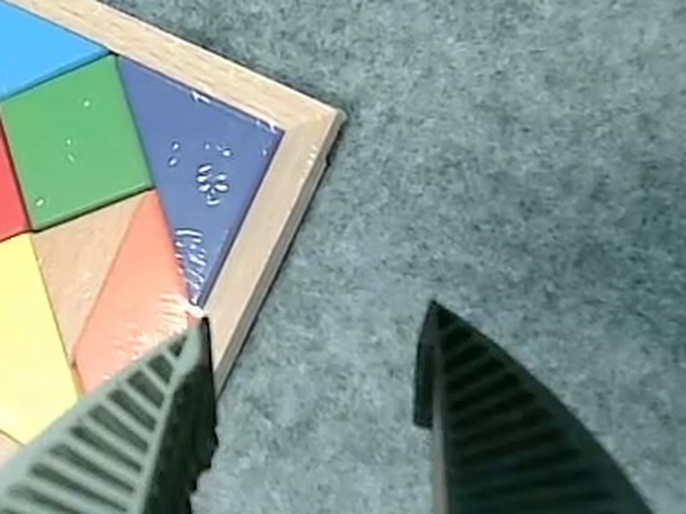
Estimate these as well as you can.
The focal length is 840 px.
For pixel (436, 268) and pixel (510, 501), which is farther from the camera?
[A] pixel (510, 501) [B] pixel (436, 268)
=> [B]
what depth is the tray at (139, 43) at
[A] 41.3 centimeters [B] 19.9 centimeters [C] 4.6 centimeters [D] 9.6 centimeters
=> [B]
Now determine: pixel (249, 492) or pixel (80, 464), which is farther from the camera?
[A] pixel (80, 464) [B] pixel (249, 492)
=> [B]
If I drew a straight line from pixel (510, 140) to pixel (249, 492), how long would it be?
[A] 10.5 centimeters [B] 6.1 centimeters [C] 3.6 centimeters
=> [A]
Compute the depth of pixel (123, 414) in camera coordinates.
[A] 38.3 centimeters [B] 10.3 centimeters [C] 5.3 centimeters [D] 19.8 centimeters
=> [B]
What's the z-distance of pixel (646, 375) from the camera?
[A] 11.5 centimeters [B] 49.7 centimeters [C] 30.5 centimeters [D] 18.8 centimeters
=> [D]
